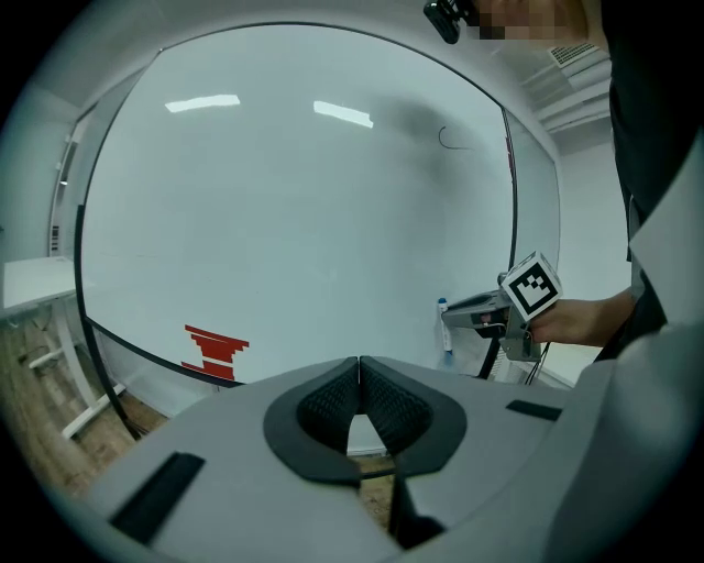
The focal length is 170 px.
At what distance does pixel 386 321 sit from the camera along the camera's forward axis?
28.5 centimetres

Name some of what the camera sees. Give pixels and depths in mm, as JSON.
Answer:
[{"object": "whiteboard", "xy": [308, 219], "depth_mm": 238}]

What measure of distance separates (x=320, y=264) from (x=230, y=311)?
169 mm

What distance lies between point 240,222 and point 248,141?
5.56 inches

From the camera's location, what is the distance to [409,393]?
64 mm

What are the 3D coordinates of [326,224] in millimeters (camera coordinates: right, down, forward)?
(-42, -84, 244)

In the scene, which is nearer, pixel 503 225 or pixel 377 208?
pixel 377 208

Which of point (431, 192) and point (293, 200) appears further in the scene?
point (431, 192)

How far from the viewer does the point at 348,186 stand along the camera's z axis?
0.792 ft

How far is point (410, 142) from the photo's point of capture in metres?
0.248

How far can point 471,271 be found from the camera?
1.011 feet

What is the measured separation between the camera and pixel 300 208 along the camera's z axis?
0.233m

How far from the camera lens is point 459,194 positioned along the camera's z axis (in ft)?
0.921

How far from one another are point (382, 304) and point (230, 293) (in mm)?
250

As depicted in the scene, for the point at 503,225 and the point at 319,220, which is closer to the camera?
the point at 319,220

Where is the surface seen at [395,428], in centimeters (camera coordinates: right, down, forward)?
(2.2, 7.8, 6.8)

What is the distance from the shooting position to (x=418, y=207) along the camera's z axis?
0.880 feet

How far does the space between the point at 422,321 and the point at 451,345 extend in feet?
0.343
